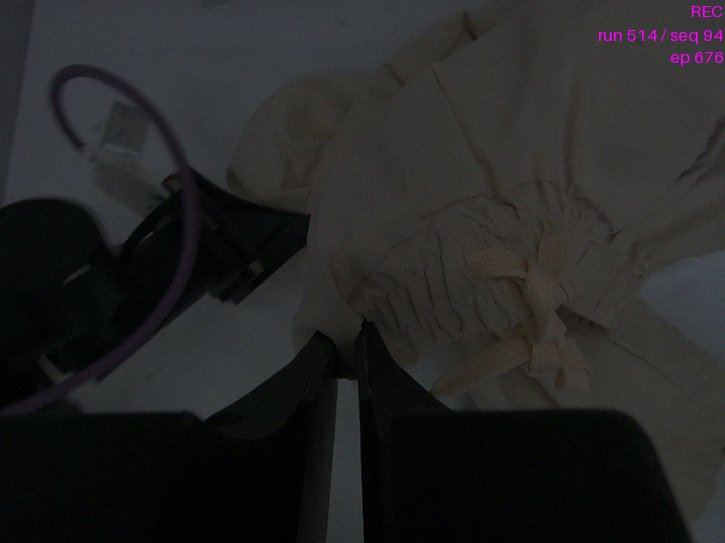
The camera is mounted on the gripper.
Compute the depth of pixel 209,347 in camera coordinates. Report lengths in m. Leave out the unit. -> 0.437
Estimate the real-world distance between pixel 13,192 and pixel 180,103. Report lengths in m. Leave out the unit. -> 0.268
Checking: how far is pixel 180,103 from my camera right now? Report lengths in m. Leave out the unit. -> 0.454
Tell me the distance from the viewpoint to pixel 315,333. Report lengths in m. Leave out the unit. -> 0.134
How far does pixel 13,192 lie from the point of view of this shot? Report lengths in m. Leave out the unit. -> 0.541
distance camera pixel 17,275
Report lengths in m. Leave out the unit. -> 0.199
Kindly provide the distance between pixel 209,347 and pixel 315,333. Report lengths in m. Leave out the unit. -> 0.338
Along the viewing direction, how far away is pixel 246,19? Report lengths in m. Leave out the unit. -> 0.430
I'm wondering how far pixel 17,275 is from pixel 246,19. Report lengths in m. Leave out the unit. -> 0.341
